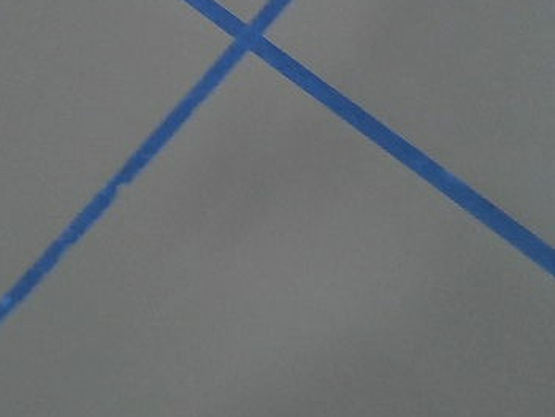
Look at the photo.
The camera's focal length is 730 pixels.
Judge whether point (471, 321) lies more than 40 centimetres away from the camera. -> No
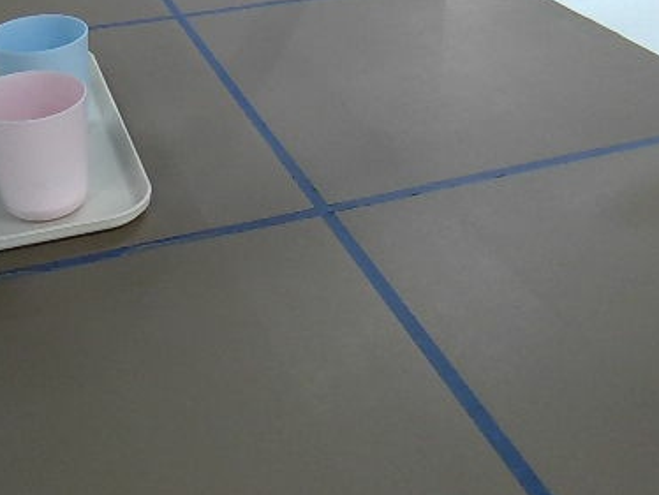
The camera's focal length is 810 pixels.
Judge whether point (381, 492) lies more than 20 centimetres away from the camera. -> Yes
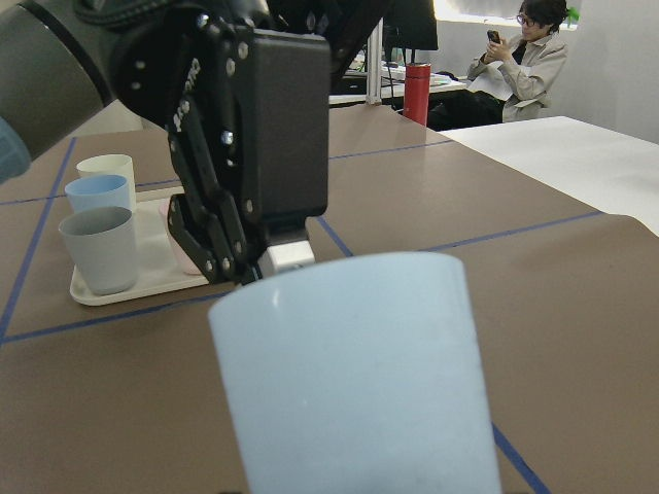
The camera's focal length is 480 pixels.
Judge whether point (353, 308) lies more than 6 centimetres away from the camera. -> Yes
